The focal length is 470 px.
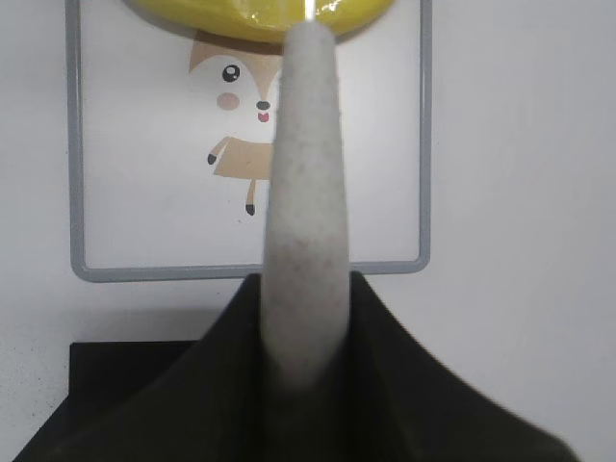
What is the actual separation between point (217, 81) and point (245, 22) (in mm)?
41

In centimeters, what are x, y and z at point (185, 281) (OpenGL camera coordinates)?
(-7.8, -4.3, -29.8)

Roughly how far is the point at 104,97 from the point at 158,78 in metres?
0.034

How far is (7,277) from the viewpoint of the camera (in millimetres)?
286

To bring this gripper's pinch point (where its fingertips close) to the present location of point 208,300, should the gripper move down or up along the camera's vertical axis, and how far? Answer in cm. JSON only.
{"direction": "down", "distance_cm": 3.0}

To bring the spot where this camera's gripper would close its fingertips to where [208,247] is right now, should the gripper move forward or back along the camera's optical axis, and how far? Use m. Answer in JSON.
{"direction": "forward", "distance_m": 0.172}

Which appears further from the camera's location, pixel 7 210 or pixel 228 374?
pixel 7 210

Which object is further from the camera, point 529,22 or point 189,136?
point 529,22

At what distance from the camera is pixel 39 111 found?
0.285 meters

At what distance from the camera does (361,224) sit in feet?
0.998

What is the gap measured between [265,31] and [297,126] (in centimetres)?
18.4

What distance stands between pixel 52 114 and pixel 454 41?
0.256 meters

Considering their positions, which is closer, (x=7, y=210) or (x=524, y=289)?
(x=7, y=210)

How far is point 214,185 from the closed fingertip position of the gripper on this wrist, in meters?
0.186

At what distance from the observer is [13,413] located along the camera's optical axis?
288 millimetres

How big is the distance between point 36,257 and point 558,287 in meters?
0.338

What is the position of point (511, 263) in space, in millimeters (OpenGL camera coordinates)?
(136, -34, -321)

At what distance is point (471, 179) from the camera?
1.037ft

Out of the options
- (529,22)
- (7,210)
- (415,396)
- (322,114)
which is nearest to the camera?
(415,396)

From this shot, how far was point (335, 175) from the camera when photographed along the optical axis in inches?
4.17

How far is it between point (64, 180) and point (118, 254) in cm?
5.6

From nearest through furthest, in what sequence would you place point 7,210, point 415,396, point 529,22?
point 415,396 → point 7,210 → point 529,22

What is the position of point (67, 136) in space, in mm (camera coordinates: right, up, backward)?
(-145, 46, -285)

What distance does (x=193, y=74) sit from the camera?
289mm

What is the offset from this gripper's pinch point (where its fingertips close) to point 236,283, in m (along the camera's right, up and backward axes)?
(-0.046, -0.019, -0.181)

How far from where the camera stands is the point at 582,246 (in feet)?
1.071

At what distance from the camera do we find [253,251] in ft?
0.974
